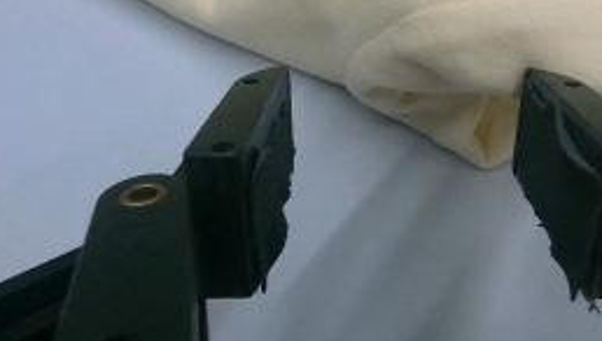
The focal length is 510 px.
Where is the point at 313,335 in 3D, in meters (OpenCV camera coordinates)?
(0.004, 0.044, 0.143)

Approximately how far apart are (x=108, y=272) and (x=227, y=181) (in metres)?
0.022

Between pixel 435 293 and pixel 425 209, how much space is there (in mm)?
26

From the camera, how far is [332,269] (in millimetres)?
151

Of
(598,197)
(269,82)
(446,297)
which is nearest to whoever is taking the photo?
(598,197)

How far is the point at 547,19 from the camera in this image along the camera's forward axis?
4.09 inches

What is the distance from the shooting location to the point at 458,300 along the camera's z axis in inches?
5.64

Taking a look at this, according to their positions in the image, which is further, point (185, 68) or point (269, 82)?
point (185, 68)

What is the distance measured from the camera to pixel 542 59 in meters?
0.107

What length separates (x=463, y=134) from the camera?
154 millimetres

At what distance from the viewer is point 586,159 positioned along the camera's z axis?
0.079 meters

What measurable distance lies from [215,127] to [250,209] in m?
0.016

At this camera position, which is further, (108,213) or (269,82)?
(269,82)

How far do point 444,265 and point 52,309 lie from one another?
106 mm

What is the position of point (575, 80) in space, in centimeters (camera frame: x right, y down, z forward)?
(5.6, -1.8, 9.6)

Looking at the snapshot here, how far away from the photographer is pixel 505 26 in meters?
0.107

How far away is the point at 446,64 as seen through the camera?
11.8cm

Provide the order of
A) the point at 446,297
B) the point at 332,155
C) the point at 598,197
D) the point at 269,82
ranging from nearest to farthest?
the point at 598,197 < the point at 269,82 < the point at 446,297 < the point at 332,155

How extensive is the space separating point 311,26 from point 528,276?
0.101m

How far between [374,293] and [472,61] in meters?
0.071

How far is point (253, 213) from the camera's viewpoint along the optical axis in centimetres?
8.3

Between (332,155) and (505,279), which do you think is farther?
(332,155)

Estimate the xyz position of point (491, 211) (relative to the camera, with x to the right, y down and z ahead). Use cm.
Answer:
(6.0, 1.3, 15.5)
